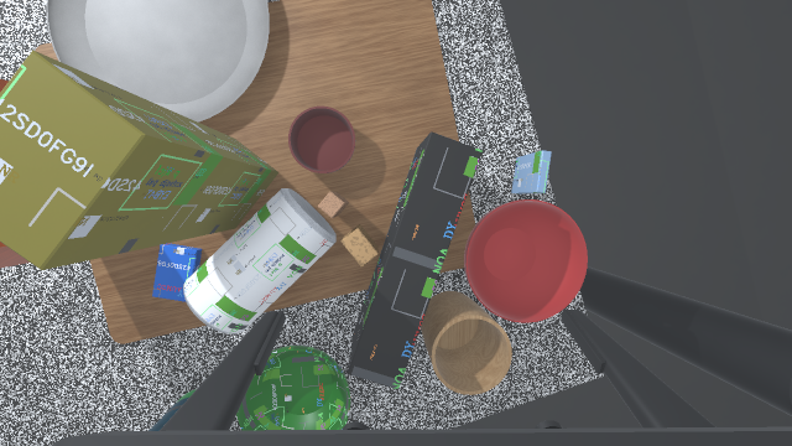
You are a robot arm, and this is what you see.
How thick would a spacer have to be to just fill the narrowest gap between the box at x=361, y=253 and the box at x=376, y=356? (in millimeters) Approximately 5 mm.
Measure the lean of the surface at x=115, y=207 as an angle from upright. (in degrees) Approximately 0°.
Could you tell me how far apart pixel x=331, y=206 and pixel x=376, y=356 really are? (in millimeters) Approximately 122 mm.
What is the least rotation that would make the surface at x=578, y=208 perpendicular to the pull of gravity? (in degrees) Approximately 0°.
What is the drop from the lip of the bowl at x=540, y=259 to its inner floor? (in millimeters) Approximately 43 mm.
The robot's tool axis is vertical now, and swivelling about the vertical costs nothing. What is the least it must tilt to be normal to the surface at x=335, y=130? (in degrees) Approximately 0°.
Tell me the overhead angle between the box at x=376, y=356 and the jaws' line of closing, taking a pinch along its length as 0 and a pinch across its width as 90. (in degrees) Approximately 71°.
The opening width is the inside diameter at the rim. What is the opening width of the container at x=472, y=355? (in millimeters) Approximately 59 mm.
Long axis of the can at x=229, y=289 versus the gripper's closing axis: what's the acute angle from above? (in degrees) Approximately 44°.
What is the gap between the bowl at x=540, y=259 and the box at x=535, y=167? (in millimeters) Approximately 6 mm.
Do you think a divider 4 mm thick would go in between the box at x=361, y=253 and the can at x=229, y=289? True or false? True.
